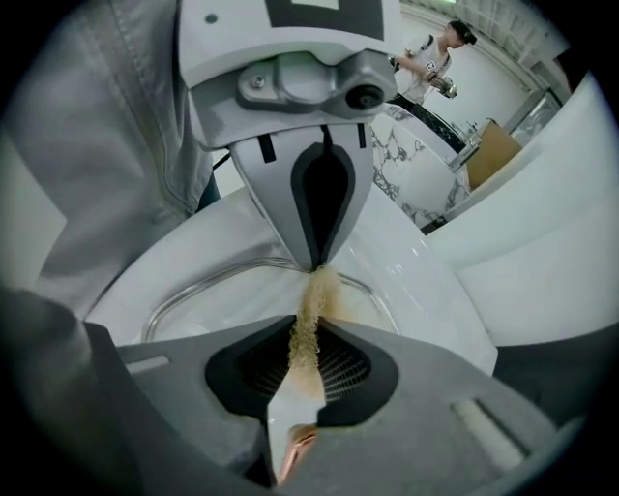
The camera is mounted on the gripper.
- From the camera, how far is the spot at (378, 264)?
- Around 16.4 cm.
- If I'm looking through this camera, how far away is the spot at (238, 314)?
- Close to 12.4 cm.
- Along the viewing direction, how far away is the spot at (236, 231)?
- 13.2 cm from the camera.
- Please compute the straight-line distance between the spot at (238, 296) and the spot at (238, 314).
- The distance is about 1.7 cm.
